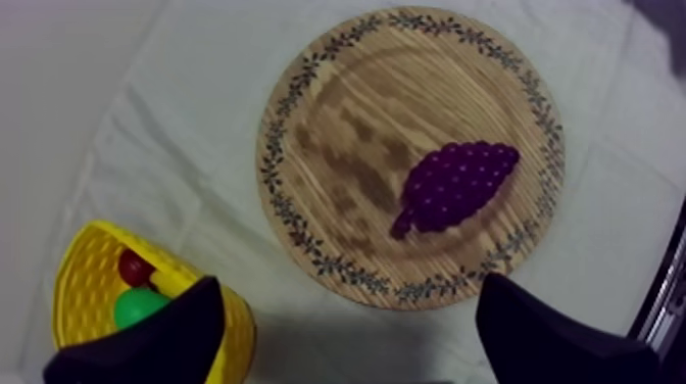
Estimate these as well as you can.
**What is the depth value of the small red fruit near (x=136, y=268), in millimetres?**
422 mm

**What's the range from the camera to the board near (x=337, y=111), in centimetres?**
42.8 cm

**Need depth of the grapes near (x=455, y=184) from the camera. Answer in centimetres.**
35.3 cm

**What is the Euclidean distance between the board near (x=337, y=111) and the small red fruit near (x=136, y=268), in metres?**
0.301 m

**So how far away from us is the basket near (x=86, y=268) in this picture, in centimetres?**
39.2 cm

